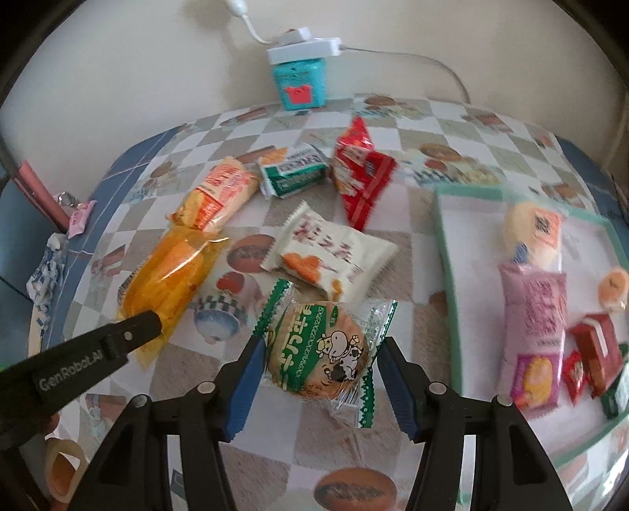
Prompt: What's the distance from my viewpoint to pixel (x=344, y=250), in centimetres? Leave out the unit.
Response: 17.2

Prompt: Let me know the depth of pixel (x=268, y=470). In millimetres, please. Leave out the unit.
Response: 121

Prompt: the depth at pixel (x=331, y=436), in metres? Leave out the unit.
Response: 0.129

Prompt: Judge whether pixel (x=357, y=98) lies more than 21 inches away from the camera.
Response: no

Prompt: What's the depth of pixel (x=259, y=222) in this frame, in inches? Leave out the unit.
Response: 8.7

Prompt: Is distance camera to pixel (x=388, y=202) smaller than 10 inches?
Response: yes

